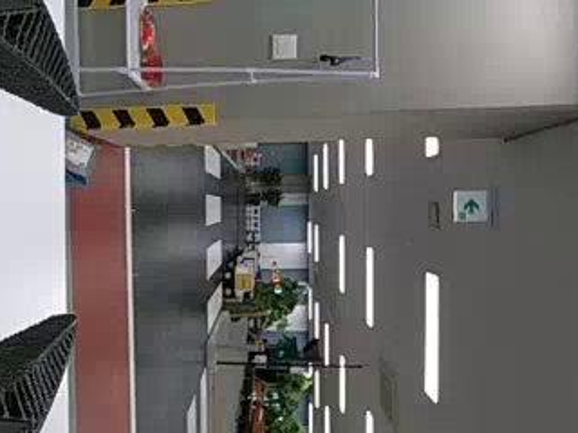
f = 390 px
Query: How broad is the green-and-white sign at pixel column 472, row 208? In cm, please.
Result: 22
